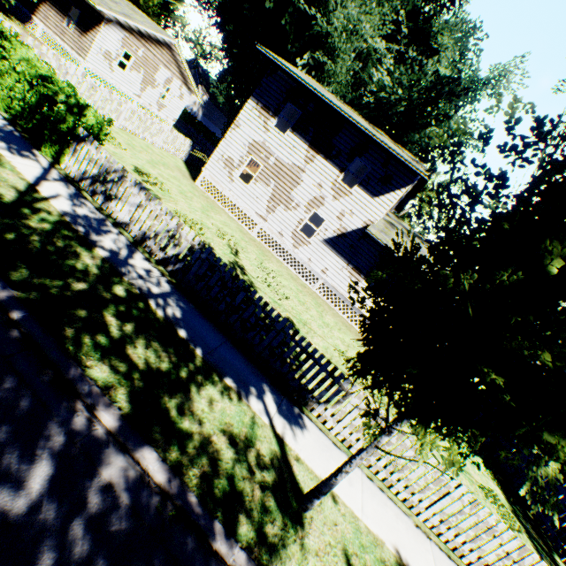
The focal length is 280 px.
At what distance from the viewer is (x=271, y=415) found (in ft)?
18.0

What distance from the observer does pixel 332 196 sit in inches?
620

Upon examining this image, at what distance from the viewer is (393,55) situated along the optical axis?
31.9 meters

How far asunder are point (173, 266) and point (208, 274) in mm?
1009

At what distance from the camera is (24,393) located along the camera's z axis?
10.4 feet

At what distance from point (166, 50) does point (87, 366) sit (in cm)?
3021

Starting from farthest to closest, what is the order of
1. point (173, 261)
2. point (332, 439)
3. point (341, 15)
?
point (341, 15), point (173, 261), point (332, 439)

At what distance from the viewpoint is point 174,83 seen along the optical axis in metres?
26.9

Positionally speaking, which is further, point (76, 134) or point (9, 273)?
point (76, 134)

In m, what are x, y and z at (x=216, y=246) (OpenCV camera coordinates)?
(-2.69, -1.48, 11.41)

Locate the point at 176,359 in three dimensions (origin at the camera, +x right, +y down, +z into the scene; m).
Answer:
(-1.87, 1.34, 4.96)

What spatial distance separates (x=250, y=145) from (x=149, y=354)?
599 inches

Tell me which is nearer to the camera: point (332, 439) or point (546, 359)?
point (546, 359)

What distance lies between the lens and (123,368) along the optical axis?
13.5 ft

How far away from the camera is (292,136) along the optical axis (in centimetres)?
1600

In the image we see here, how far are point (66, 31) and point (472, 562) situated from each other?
113 feet

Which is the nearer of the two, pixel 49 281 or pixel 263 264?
pixel 49 281

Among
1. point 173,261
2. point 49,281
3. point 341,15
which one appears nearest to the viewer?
point 49,281

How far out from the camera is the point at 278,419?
218 inches

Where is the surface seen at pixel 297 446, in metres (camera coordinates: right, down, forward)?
(0.27, 3.06, 5.30)

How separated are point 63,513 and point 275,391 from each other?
403 cm

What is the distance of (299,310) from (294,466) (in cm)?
748

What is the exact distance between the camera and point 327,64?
2483cm
